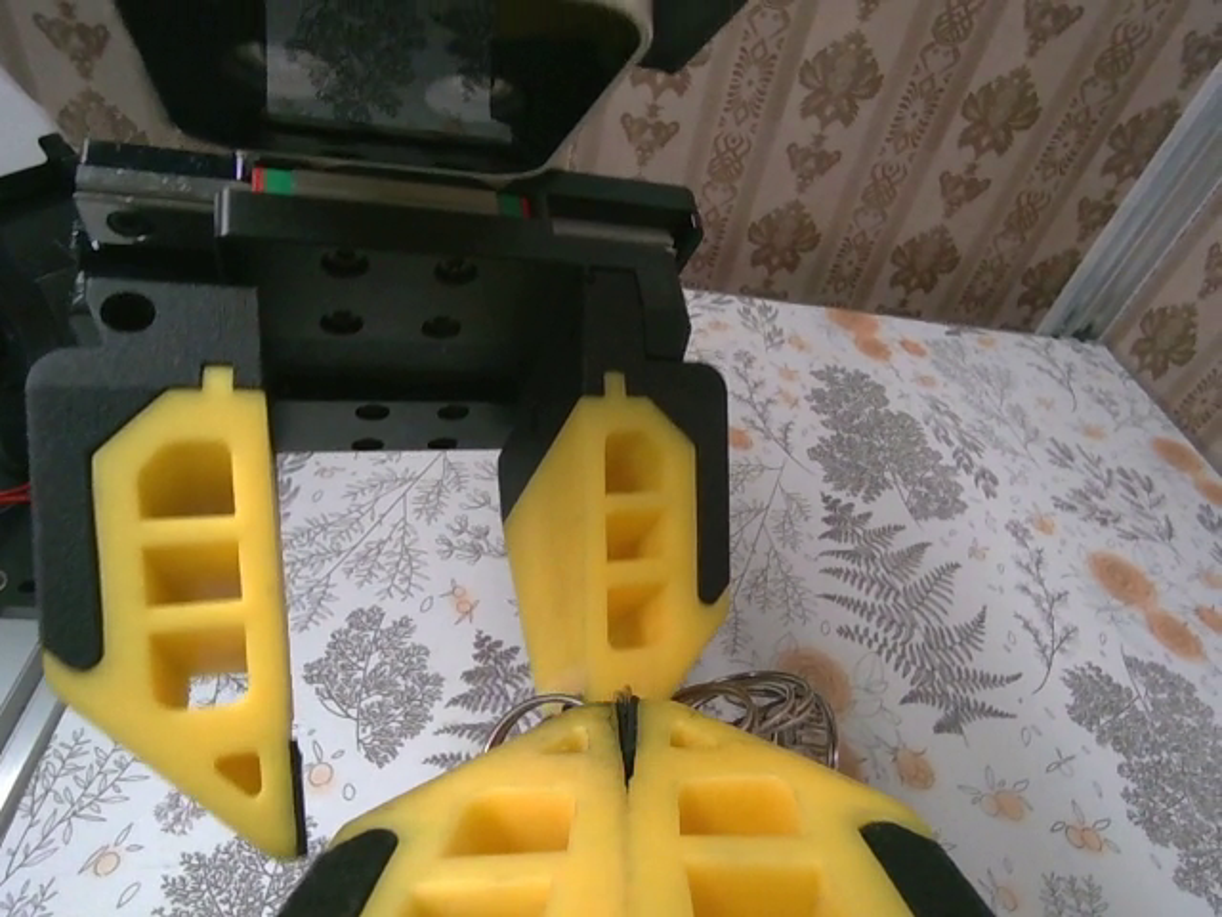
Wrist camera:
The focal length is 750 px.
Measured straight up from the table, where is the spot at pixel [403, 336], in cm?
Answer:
Its height is 22.8 centimetres.
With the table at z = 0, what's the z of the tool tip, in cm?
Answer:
The drop is 21.8 centimetres.
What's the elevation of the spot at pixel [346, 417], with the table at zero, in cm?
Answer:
It's 20.5 centimetres up.
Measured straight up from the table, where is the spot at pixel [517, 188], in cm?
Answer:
Its height is 25.1 centimetres.
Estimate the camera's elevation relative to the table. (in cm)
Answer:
It's 30.7 centimetres up.
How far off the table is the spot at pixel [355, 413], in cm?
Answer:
It's 20.7 centimetres up.
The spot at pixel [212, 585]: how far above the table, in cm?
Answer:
It's 21.4 centimetres up.
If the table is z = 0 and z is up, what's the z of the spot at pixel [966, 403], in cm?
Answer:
It's 0.0 centimetres up.
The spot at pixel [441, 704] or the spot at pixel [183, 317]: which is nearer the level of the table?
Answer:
The spot at pixel [441, 704] is lower.
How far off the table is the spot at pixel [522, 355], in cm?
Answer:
Its height is 22.2 centimetres.
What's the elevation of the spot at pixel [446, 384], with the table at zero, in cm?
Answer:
Its height is 21.1 centimetres.
